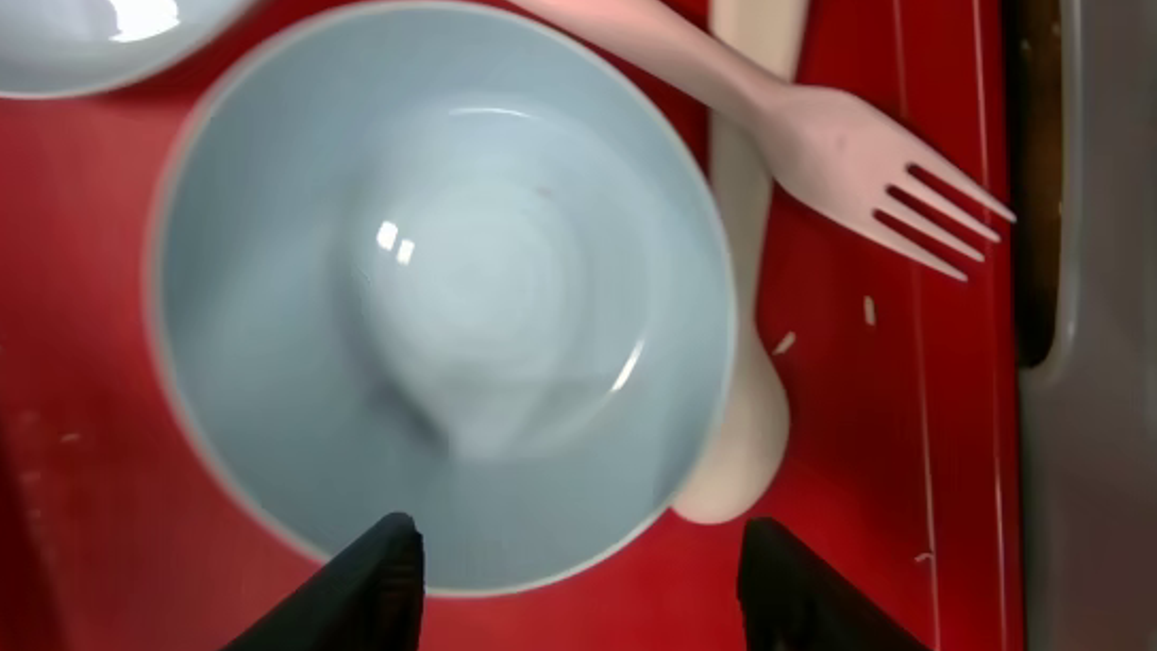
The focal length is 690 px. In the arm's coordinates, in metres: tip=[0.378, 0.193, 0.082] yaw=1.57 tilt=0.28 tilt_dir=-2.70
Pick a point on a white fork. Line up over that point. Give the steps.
White fork: pixel (756, 94)
Where the gripper would land: (619, 378)
Offset right in the picture ≈ 0.030 m
Offset up in the picture ≈ 0.068 m
Picture right, in the arm's axes = (cos(yaw), sin(yaw)) = (cos(1.57), sin(1.57)) = (0.001, 1.000)
Picture up, in the arm's axes = (-sin(yaw), cos(yaw)) = (-1.000, 0.001)
Move = offset right × picture right + offset up × picture up = 0.030 × (0.001, 1.000) + 0.068 × (-1.000, 0.001) = (-0.068, 0.030) m
Target = tip + move = (0.378, 0.193) + (-0.068, 0.030) = (0.310, 0.223) m
Length of the move = √((-0.068)² + 0.030²) = 0.074 m
Lined up already (within 0.02 m)? 0.074 ≥ 0.02, so no
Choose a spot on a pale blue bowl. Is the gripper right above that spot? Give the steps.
Pale blue bowl: pixel (437, 286)
Where the gripper would land: (619, 378)
Offset right in the picture ≈ -0.049 m
Offset up in the picture ≈ 0.021 m
Picture right, in the arm's axes = (cos(yaw), sin(yaw)) = (cos(1.57), sin(1.57)) = (0.001, 1.000)
Picture up, in the arm's axes = (-sin(yaw), cos(yaw)) = (-1.000, 0.001)
Move = offset right × picture right + offset up × picture up = -0.049 × (0.001, 1.000) + 0.021 × (-1.000, 0.001) = (-0.021, -0.049) m
Target = tip + move = (0.378, 0.193) + (-0.021, -0.049) = (0.357, 0.144) m
Length of the move = √((-0.021)² + (-0.049)²) = 0.053 m
Lined up (within 0.02 m)? 0.053 ≥ 0.02, so no
